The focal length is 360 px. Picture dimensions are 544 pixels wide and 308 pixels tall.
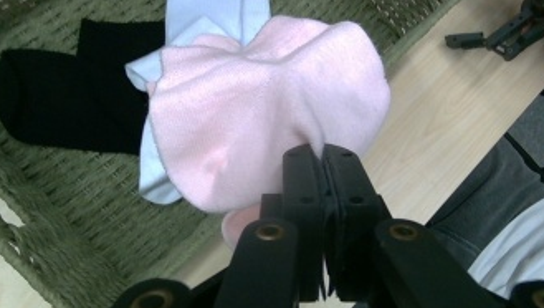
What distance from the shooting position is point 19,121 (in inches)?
12.01

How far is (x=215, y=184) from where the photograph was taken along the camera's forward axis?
5.37 inches

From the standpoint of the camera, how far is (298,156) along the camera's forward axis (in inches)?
4.24

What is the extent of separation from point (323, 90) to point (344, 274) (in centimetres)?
6.8

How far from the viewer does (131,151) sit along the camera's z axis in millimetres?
326

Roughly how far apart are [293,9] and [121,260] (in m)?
0.295

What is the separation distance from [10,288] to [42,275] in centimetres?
13.4

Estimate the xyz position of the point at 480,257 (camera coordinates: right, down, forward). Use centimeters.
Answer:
(27.4, 13.6, 46.2)

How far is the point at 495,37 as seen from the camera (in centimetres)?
37.0

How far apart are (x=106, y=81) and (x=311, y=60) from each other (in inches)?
9.67

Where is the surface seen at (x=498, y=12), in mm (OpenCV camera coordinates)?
(279, -174, 430)

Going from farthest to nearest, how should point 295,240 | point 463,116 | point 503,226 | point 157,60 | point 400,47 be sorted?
point 503,226 > point 463,116 > point 157,60 > point 400,47 > point 295,240

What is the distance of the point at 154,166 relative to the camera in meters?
0.300

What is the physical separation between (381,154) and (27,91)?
339 millimetres

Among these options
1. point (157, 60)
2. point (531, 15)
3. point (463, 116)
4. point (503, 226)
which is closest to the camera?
point (157, 60)

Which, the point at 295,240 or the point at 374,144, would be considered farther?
the point at 374,144

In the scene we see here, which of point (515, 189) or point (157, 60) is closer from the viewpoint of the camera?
point (157, 60)

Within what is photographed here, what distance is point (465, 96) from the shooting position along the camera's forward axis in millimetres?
413

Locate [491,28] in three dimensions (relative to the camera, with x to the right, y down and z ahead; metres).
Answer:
(0.269, -0.153, 0.427)

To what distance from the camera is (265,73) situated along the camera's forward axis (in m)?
0.118

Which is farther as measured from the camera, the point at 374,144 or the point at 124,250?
the point at 374,144

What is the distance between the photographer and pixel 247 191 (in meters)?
0.136

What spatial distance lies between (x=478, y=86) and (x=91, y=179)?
0.430 metres
